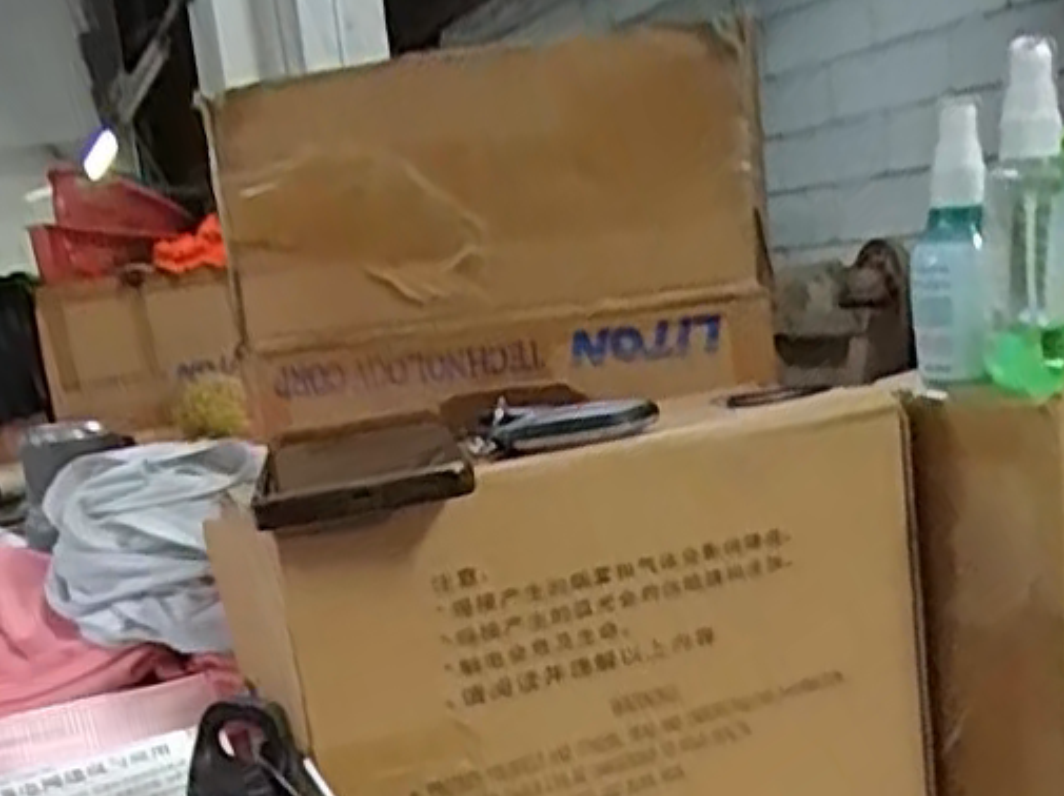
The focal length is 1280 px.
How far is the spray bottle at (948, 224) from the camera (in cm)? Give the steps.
Opposite edges: (948, 96), (947, 387)
True span ≈ 12.3 cm
Apparent span = √((948 - 947)² + (387 - 96)²) = 291 px
Depth = focal length × true span / apparent span = 1280 × 12.3 / 291 = 54.1 cm
